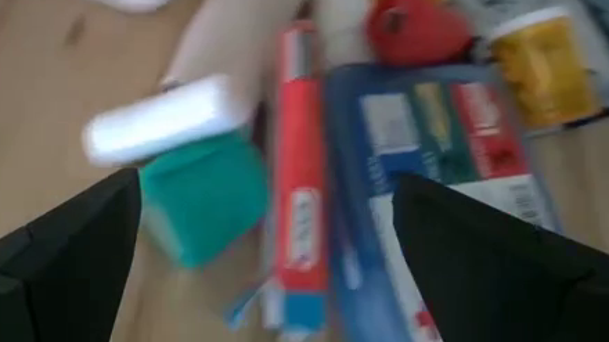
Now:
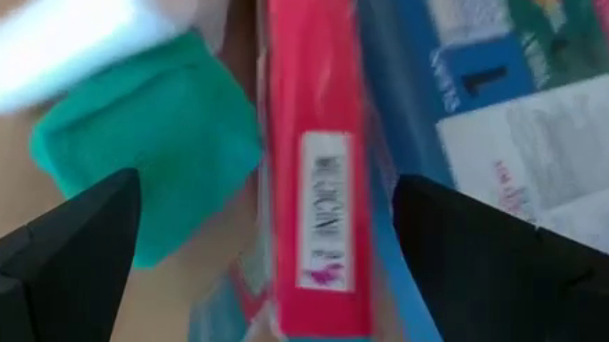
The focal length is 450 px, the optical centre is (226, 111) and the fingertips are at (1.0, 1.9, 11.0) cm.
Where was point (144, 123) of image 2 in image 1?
[206, 177]
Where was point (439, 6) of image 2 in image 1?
[377, 130]
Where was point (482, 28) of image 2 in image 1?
[401, 145]
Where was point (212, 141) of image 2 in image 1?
[242, 193]
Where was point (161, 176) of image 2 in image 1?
[210, 208]
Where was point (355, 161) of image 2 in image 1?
[323, 205]
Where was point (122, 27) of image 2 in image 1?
[204, 122]
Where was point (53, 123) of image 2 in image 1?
[151, 172]
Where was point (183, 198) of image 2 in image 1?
[222, 225]
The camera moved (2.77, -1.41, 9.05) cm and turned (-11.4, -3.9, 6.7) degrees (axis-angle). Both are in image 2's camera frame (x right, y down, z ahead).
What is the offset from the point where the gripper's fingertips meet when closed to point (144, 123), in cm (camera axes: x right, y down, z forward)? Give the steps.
In image 1: (206, 177)
Lens distortion: small
Without the rotation = (206, 177) rotated by (11.4, 3.9, -6.7) degrees = (239, 87)
Shift in x = 239 - 144 = 95 px
Pixels from centre = 239 - 226 = 13 px
Depth = (focal length × move right - pixels from centre × move ahead) / shift = (450 × 2.77 - 13 × 9.05) / 95 = (1246.5 - 117.65) / 95 = 1128.85 / 95 = 11.9 cm
Right of the camera = (x - centre x) × depth / focal length = (144 - 226) × 11.9 / 450 = -2.2 cm
Down from the camera = (y - centre y) × depth / focal length = (123 - 111) × 11.9 / 450 = 0.3 cm
From the fingertips = (right, down, depth) - fingertips = (-2.2, 0.3, 11.9) - (1.0, 1.9, 11.0) = (-3.2, -1.6, 0.9) cm
Would closing now pinch that exact spot? maybe
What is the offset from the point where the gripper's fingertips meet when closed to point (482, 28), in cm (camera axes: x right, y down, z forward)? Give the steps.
In image 1: (401, 145)
Lens distortion: small
Without the rotation = (401, 145) rotated by (11.4, 3.9, -6.7) degrees = (437, 32)
Shift in x = 437 - 482 = -45 px
Pixels from centre = 437 - 226 = 211 px
Depth = (focal length × move right - pixels from centre × move ahead) / shift = (450 × 2.77 - 211 × 9.05) / (-45) = (1246.5 - 1909.55) / (-45) = -663.05 / (-45) = 14.7 cm
Right of the camera = (x - centre x) × depth / focal length = (482 - 226) × 14.7 / 450 = 8.4 cm
Down from the camera = (y - centre y) × depth / focal length = (28 - 111) × 14.7 / 450 = -2.7 cm
From the fingertips = (right, down, depth) - fingertips = (8.4, -2.7, 14.7) - (1.0, 1.9, 11.0) = (7.4, -4.6, 3.7) cm
Would closing now pinch that exact spot? no
